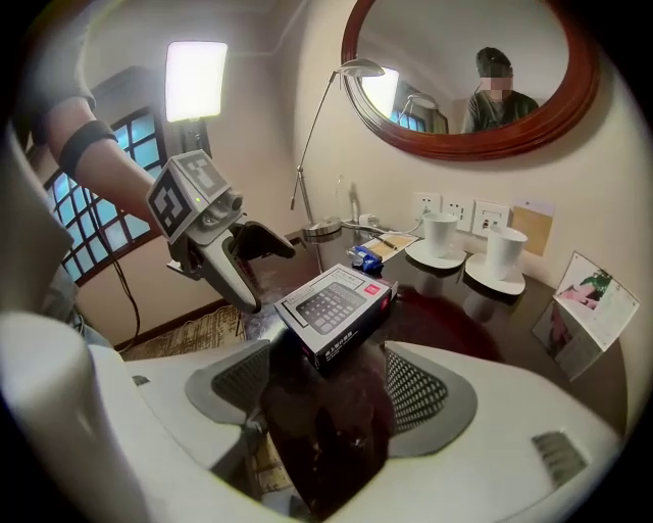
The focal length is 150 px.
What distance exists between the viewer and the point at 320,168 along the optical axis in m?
0.812

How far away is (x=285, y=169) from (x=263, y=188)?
0.750 feet

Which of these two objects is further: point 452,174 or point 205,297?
point 205,297

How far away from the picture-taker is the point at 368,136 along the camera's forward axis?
0.474 metres

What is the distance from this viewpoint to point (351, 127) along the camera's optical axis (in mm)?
514

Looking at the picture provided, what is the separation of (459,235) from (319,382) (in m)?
0.486

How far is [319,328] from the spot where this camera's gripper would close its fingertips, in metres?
0.089

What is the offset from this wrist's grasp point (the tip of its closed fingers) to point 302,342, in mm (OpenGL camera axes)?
(-24, -47, -75)

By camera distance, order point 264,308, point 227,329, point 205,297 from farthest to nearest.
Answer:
point 205,297 → point 227,329 → point 264,308

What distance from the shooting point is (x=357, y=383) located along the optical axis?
15.2 cm

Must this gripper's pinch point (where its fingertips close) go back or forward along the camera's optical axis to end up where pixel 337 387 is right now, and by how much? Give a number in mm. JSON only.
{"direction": "forward", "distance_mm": 45}

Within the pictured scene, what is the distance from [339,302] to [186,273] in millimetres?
230

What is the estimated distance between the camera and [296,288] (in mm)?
335

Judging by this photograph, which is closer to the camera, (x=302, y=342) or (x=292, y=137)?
(x=302, y=342)

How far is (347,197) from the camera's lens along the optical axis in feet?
2.341

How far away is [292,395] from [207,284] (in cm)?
157.2

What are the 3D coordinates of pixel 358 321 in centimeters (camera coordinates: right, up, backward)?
(4.2, -7.7, -19.5)

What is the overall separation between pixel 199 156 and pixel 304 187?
537mm

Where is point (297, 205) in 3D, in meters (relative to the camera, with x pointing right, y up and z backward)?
(-0.248, 0.479, -1.230)

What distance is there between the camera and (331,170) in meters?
0.744

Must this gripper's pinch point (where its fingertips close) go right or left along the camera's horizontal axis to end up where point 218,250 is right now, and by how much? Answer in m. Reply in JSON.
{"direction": "left", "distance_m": 0.106}

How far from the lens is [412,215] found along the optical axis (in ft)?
1.535

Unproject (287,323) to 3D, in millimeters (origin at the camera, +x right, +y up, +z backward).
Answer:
(-57, -85, -207)

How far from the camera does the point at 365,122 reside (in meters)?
0.434

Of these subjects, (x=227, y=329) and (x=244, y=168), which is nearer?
(x=244, y=168)

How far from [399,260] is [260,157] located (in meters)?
1.187

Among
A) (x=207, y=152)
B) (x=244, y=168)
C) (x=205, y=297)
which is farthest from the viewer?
(x=205, y=297)
